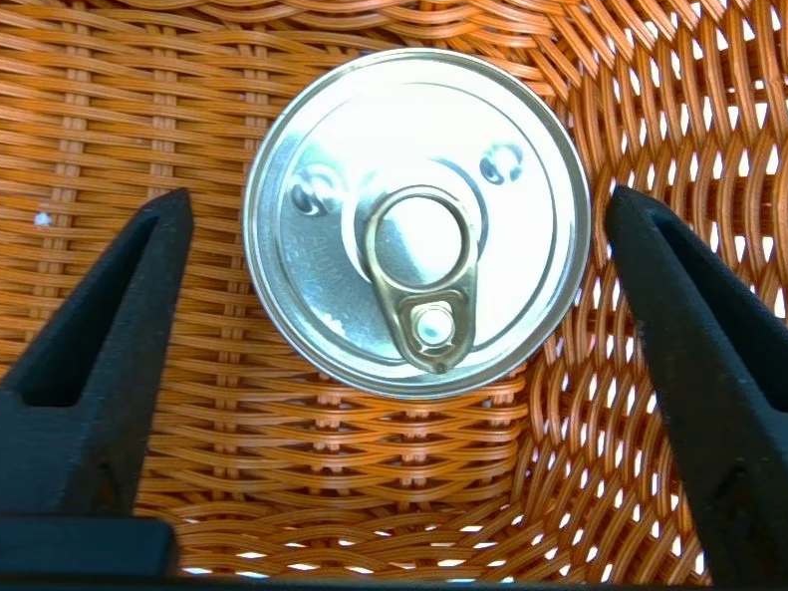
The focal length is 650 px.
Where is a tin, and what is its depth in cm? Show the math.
Location: (415, 223)
Edges: (290, 103), (541, 343)
Span in pixels = √((541 - 290)² + (343 - 103)²) = 347 px
Actual span ≈ 6.5 cm
Depth = focal length × actual span / span in pixels = 650 × 6.5 / 347 = 12.2 cm
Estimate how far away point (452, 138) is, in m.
0.121
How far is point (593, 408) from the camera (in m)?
0.150
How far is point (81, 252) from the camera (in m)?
0.157
